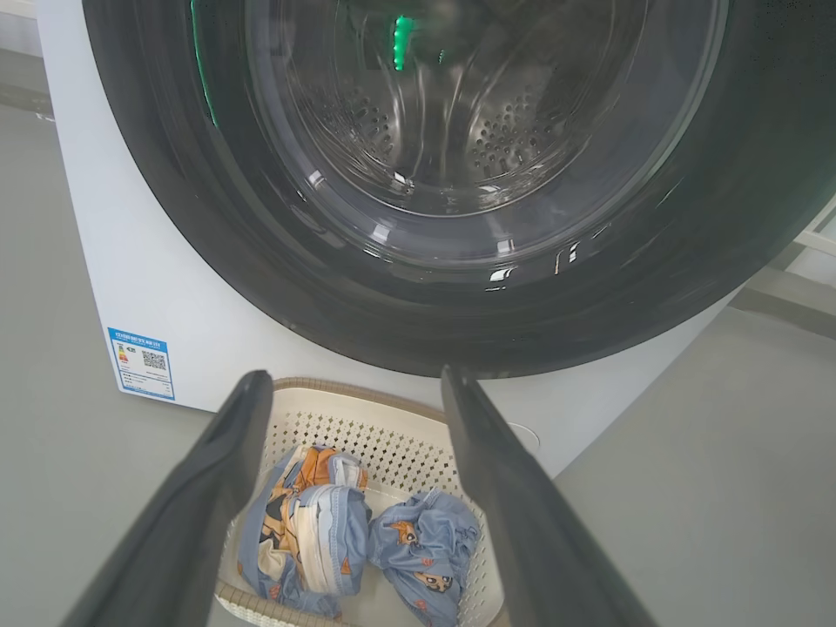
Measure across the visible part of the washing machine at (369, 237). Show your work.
Physical size ~ 54.6 cm
Endpoints: (80, 237), (792, 237)
Apparent size = 792 - 80 = 712 px
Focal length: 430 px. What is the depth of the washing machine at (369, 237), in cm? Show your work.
Distance from the camera = focal length * physical size / apparent size = 430 * 54.6 / 712 = 33.0 cm
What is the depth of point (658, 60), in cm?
27.2
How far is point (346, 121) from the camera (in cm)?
33.4
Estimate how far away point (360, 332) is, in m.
0.369
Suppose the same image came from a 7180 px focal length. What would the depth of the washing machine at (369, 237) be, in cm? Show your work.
Distance from the camera = focal length * physical size / apparent size = 7180 * 54.6 / 712 = 550.6 cm
